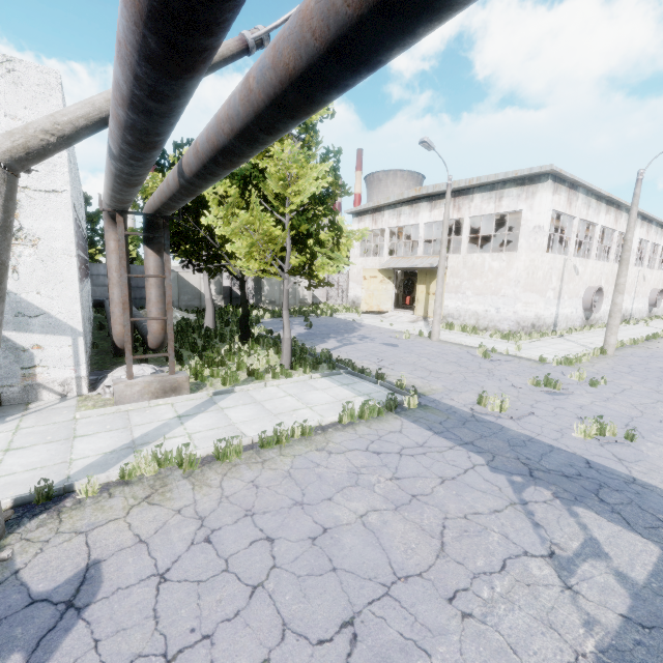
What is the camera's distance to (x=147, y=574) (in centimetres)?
383

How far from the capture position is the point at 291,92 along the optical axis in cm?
256

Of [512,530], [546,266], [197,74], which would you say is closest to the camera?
[197,74]

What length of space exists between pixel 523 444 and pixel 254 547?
5.99m

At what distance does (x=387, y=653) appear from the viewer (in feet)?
10.2

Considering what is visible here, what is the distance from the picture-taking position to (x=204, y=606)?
137 inches

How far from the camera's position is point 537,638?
130 inches

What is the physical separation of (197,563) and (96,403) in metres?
6.41

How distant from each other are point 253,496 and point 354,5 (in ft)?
18.8

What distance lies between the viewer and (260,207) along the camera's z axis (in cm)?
985

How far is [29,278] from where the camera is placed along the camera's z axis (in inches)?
319

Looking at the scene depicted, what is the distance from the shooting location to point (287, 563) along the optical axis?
13.3 ft

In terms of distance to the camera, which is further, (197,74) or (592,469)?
(592,469)

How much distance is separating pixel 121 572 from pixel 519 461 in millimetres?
6728

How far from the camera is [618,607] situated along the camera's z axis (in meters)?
3.65

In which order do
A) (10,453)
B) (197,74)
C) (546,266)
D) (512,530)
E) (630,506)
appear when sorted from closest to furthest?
(197,74), (512,530), (630,506), (10,453), (546,266)

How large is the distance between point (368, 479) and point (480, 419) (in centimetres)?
419

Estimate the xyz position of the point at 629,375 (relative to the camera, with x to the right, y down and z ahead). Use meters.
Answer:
(11.92, 1.76, 13.27)

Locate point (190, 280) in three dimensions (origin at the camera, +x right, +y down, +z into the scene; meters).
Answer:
(-11.57, -4.20, 27.12)

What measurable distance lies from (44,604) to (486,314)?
24384mm

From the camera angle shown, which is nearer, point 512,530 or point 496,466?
point 512,530

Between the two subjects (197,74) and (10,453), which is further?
(10,453)

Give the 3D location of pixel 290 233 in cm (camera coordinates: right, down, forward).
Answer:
(-154, -369, 1249)
